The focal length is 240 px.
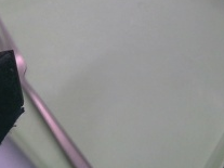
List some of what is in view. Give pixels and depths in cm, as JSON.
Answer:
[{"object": "fork", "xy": [41, 110], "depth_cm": 18.9}, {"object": "tray", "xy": [152, 53], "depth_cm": 25.5}]

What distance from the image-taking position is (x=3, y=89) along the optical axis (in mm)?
79

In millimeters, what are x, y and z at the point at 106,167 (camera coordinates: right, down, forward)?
(-4, 64, 181)

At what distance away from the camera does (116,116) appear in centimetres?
20.5

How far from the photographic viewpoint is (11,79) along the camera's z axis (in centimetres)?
8.3

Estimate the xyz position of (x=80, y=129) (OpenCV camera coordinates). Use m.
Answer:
(-0.025, 0.036, 0.190)

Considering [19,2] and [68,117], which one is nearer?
[68,117]

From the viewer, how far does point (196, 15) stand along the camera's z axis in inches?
12.42

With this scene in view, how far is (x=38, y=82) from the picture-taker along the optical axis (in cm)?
20.0

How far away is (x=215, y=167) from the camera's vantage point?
203mm

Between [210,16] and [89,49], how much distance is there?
0.638ft

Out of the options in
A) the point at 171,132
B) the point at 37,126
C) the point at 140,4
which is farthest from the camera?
the point at 140,4

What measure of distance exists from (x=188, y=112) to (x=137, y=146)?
69 millimetres

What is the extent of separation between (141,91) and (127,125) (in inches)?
1.53

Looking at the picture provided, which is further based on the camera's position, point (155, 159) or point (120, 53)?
point (120, 53)

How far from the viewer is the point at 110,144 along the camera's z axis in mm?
191

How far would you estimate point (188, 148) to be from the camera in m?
0.210

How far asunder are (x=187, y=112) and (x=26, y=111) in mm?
149
